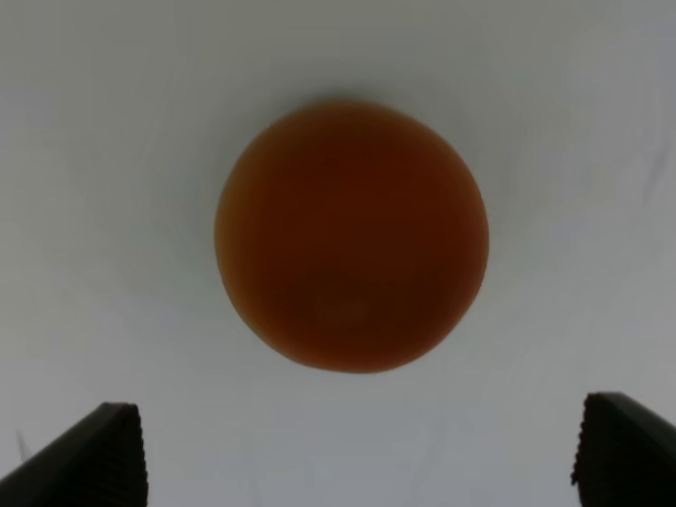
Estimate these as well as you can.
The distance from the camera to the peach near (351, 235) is 14 cm.
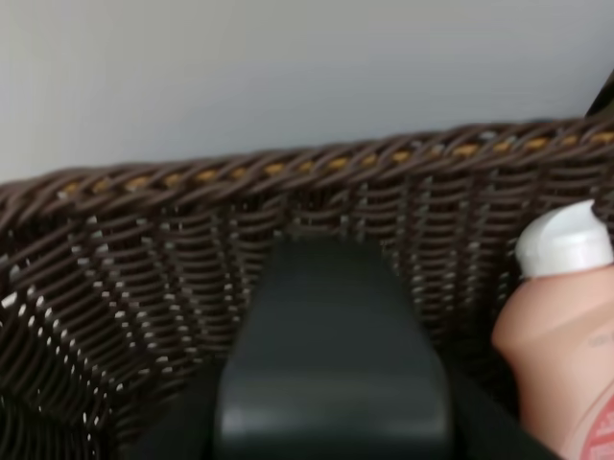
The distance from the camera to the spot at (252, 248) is 19 cm.
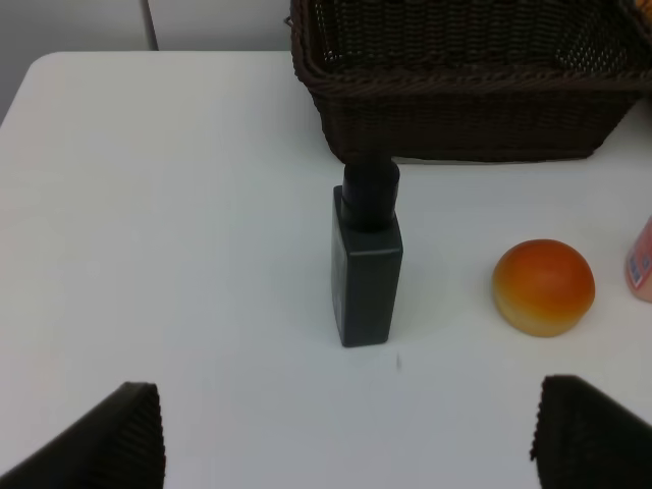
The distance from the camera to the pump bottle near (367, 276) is 36 cm.
